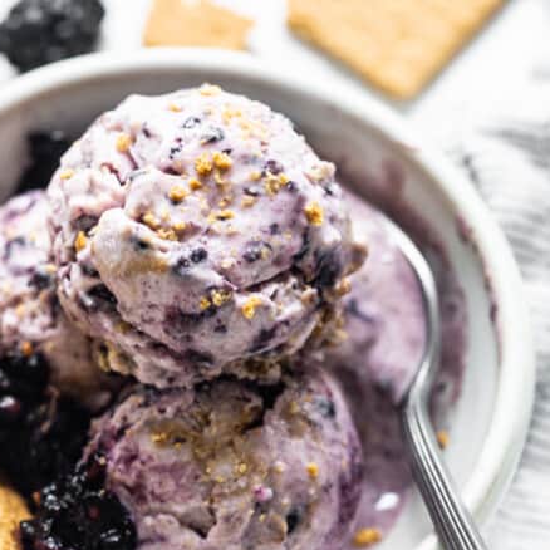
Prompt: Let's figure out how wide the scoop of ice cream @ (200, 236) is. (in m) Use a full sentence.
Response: To grasp the scoop of ice cream @ (200, 236), the gripper must open about 0.055 m.

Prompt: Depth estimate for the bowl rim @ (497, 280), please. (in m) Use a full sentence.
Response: The picture puts the bowl rim @ (497, 280) at a depth of 0.323 m.

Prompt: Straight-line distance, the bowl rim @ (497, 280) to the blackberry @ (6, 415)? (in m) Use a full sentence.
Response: From the bowl rim @ (497, 280) to the blackberry @ (6, 415) it is 0.098 m.

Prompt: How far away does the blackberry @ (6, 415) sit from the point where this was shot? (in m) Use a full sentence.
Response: The blackberry @ (6, 415) is at a depth of 0.314 m.

